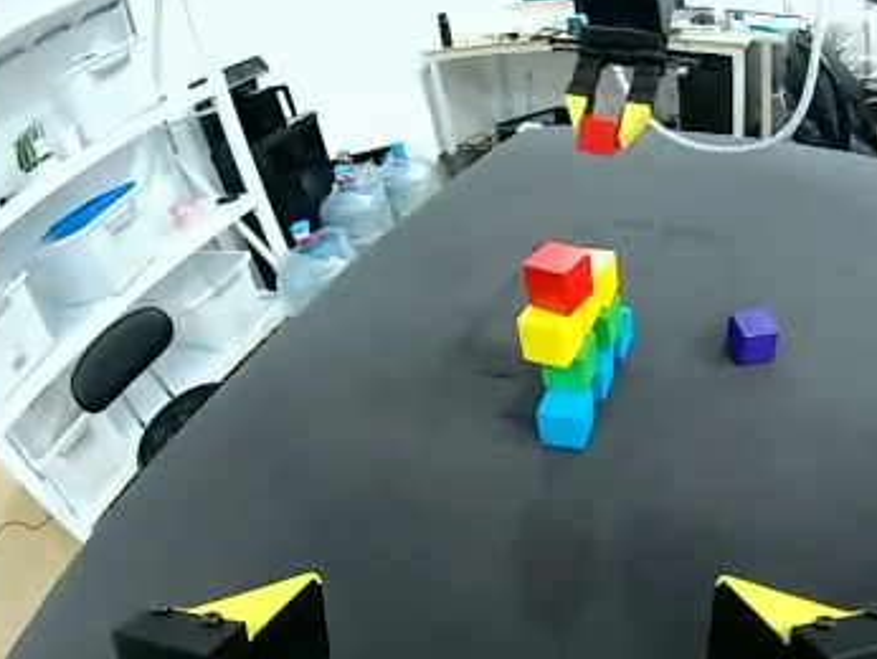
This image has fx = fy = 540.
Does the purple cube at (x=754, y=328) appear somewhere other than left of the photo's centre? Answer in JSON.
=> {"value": "yes"}
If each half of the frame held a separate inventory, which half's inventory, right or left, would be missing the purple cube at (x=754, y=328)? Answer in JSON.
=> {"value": "left"}
